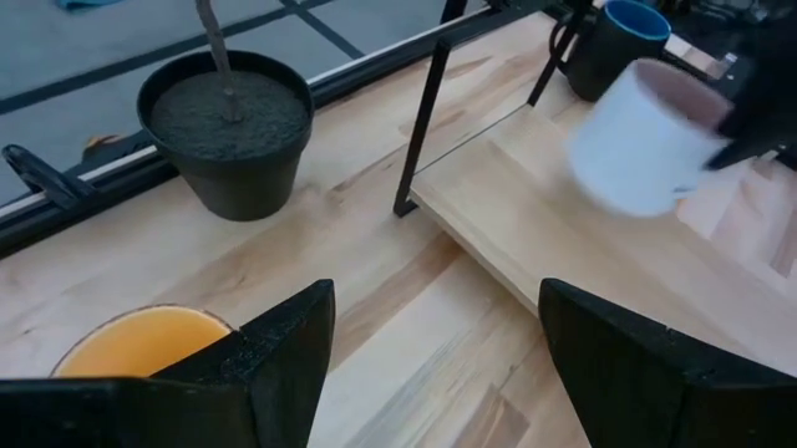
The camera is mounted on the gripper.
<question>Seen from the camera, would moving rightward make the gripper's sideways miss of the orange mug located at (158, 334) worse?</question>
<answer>yes</answer>
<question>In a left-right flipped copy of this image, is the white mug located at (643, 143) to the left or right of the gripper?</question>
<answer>left</answer>
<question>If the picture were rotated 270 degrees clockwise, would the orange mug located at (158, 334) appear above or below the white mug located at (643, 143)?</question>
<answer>below</answer>
